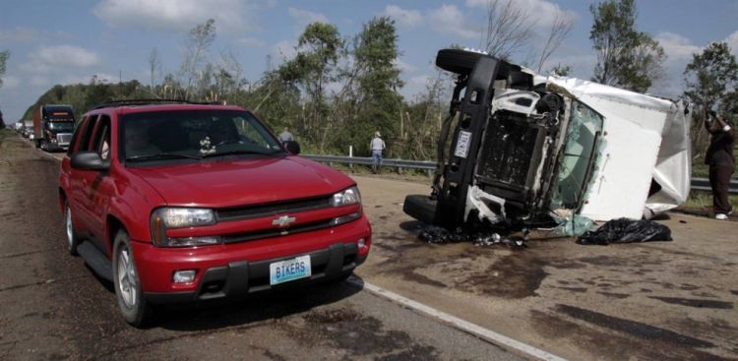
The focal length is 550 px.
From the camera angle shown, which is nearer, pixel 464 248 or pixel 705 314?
pixel 705 314

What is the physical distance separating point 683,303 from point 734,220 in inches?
214

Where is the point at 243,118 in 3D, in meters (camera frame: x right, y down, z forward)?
(-1.25, -0.62, 5.53)

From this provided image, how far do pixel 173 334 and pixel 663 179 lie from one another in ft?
25.4

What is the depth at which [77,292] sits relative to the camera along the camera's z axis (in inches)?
205

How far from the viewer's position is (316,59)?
3347 cm

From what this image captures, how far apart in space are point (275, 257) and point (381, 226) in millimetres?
4836

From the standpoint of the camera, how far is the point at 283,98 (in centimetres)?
3503

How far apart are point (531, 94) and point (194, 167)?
4291 mm

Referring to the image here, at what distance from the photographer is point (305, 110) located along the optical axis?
116 feet

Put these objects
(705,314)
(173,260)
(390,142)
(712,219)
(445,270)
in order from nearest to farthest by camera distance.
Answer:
(173,260) → (705,314) → (445,270) → (712,219) → (390,142)

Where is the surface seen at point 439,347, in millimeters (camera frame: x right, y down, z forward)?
(484, 1150, 3805)

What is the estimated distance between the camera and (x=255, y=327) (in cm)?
427

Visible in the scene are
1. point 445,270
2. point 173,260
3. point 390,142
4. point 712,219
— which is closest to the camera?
point 173,260

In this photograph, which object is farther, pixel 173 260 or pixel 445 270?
pixel 445 270

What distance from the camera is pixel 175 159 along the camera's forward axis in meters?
4.71

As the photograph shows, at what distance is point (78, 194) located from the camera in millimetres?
5699

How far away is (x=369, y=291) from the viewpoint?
16.9ft

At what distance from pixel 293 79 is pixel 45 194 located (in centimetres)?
2253

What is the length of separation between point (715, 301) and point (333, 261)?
3.37 metres

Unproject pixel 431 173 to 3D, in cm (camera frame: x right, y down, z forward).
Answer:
(211, -23, 1867)

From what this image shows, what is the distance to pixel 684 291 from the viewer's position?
16.8ft

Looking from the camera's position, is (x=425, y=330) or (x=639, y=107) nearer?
(x=425, y=330)
